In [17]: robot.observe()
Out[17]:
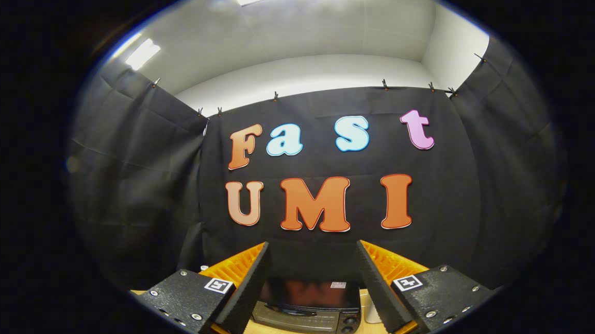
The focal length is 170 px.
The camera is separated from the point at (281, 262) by 71.8 centimetres.
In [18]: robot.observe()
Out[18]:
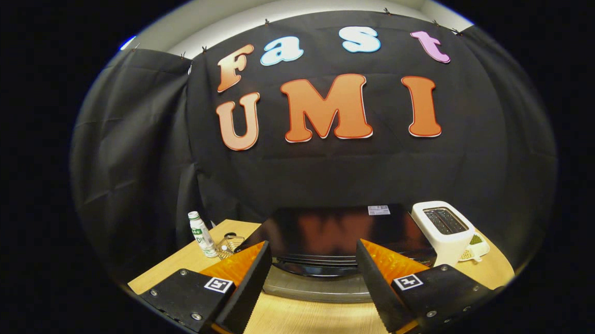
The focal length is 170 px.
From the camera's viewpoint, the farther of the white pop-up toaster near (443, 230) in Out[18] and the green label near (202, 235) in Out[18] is the green label.
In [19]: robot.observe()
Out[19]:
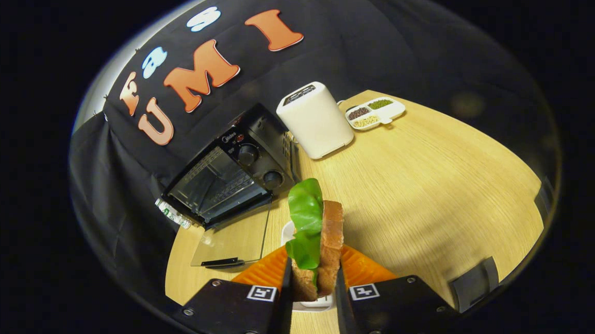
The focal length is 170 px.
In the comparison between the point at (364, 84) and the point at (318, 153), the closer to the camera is the point at (318, 153).
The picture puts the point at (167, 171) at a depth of 84.6 centimetres.
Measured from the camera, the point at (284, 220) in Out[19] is 32.0 centimetres away.
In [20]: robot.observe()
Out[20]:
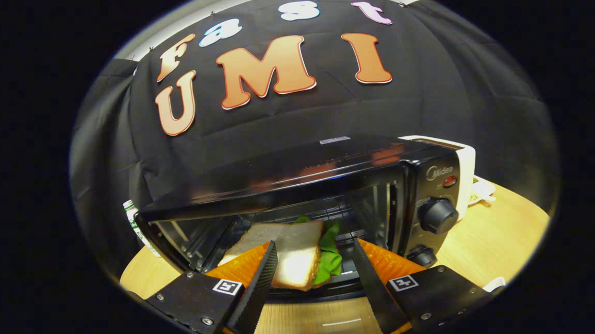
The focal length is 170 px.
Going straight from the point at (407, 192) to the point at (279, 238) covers 13.6 centimetres.
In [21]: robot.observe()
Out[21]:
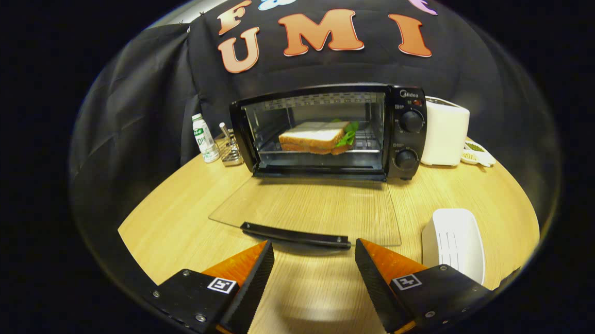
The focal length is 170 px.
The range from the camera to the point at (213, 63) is 67.9 centimetres.
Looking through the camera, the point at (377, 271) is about 7.6 centimetres away.
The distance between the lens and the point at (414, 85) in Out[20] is 45.9 centimetres.
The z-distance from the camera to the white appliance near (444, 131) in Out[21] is 23.4 centimetres.
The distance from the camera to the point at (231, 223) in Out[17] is 89.5 centimetres.
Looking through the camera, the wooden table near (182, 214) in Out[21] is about 32.7 centimetres away.
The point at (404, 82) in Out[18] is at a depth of 47.1 centimetres.
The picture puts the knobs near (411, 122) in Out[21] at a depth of 19.6 centimetres.
